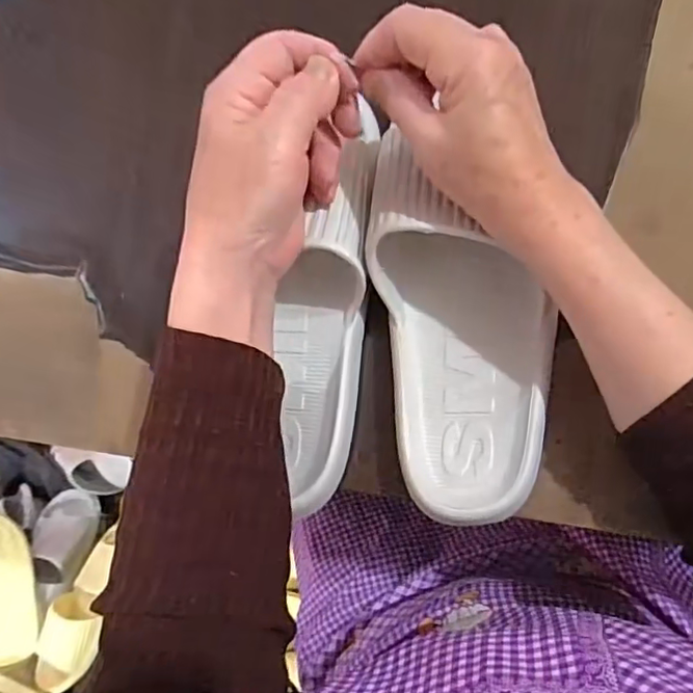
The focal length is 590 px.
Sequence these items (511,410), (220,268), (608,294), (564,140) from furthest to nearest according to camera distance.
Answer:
(564,140) → (511,410) → (220,268) → (608,294)

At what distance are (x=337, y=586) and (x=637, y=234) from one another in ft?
1.38

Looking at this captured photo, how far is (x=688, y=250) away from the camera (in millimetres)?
361

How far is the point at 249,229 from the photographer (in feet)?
1.05

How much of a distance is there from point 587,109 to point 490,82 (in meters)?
0.16

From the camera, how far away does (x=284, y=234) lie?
0.34 metres

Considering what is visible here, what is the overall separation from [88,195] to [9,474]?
1.06 m

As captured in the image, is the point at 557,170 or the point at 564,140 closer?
the point at 557,170

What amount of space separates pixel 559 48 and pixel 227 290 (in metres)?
0.29

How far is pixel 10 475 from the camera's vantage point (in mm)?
1366

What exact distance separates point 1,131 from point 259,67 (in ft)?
0.99

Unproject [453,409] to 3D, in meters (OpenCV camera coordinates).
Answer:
(0.069, 0.041, 0.364)

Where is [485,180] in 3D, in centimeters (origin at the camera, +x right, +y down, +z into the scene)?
(7.2, -7.9, 30.0)

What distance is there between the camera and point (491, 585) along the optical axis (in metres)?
0.43

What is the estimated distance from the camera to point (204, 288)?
32.1 cm

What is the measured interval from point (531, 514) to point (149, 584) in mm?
215

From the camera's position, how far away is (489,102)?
11.44 inches

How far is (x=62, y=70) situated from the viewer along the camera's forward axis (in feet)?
1.77

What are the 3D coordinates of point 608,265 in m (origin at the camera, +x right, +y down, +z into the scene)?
(0.133, -0.040, 0.287)

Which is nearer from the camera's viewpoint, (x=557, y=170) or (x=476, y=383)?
(x=557, y=170)

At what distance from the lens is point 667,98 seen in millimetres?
393

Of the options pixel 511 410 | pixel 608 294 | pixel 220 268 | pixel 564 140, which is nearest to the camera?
pixel 608 294
